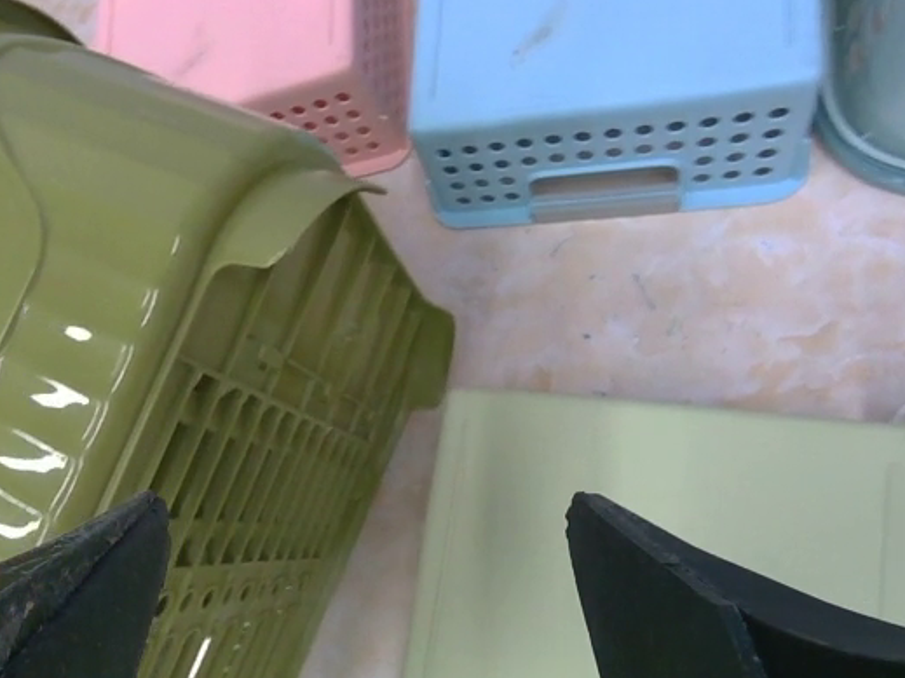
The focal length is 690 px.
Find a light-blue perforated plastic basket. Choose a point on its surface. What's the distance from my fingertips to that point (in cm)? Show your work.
Where the fingertips would meet: at (371, 506), depth ≈ 14.9 cm
Light-blue perforated plastic basket: at (569, 103), depth ≈ 32.7 cm
Ahead = object depth - fingertip depth = 32.7 - 14.9 = 17.8 cm
Right of the fingertips ≈ 9.1 cm
Down from the fingertips ≈ -16.9 cm
Straight-line distance = √(ahead² + right² + down²) = √(17.8² + 9.1² + (-16.9)²) = 26.2 cm
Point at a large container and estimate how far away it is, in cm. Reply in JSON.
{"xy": [115, 284], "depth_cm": 18.3}
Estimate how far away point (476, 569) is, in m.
0.30
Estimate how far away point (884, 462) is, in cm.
25.3
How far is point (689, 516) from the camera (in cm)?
27.2
